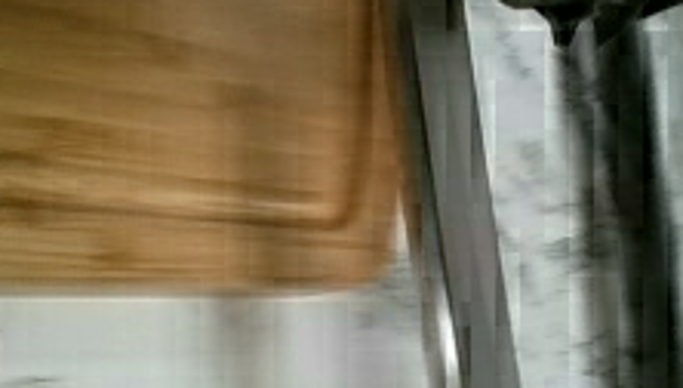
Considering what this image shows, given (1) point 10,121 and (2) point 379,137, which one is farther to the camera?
(2) point 379,137

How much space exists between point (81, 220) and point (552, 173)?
19.0 centimetres

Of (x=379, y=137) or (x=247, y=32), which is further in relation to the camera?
(x=379, y=137)

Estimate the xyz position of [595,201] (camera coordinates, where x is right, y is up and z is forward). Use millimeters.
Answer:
(94, -3, 346)

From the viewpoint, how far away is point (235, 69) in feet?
0.714

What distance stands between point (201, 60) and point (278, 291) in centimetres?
6.2

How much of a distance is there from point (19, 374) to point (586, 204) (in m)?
0.214

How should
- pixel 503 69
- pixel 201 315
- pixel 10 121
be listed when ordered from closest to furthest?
pixel 10 121, pixel 201 315, pixel 503 69

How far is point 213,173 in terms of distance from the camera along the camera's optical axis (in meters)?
0.210

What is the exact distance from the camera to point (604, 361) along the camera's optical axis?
33.6cm

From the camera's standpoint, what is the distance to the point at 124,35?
0.657 feet

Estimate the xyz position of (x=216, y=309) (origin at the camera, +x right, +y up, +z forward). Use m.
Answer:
(-0.029, -0.027, 0.230)

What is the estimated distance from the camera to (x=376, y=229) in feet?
0.785

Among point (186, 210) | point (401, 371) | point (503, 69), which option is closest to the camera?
point (186, 210)

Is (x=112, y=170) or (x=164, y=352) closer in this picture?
(x=112, y=170)

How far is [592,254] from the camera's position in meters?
0.341

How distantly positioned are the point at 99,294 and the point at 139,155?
0.033 metres

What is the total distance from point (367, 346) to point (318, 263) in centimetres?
4.4

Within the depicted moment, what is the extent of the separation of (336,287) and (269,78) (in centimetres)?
5.2

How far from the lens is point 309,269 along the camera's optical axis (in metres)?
0.225

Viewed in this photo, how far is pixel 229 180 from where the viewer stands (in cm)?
21.3

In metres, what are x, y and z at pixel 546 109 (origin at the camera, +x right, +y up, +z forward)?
(0.073, 0.030, 0.334)

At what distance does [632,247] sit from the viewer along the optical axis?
356 mm
